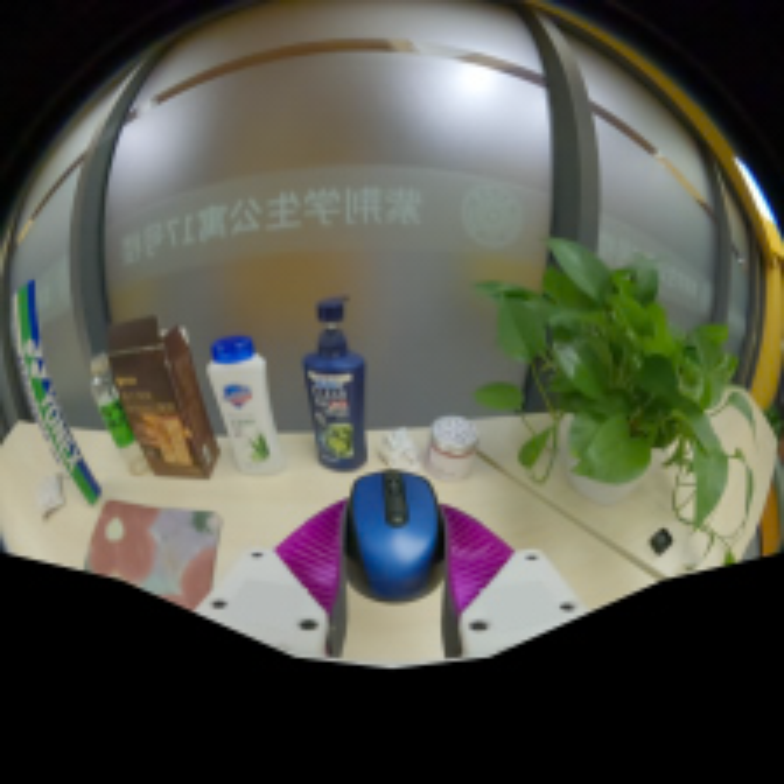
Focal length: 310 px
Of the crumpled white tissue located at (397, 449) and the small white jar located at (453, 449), the crumpled white tissue is less tall.
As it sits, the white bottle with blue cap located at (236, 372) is 200mm tall.
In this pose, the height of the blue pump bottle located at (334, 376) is 237mm.
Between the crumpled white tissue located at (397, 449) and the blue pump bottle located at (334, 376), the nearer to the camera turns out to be the blue pump bottle.
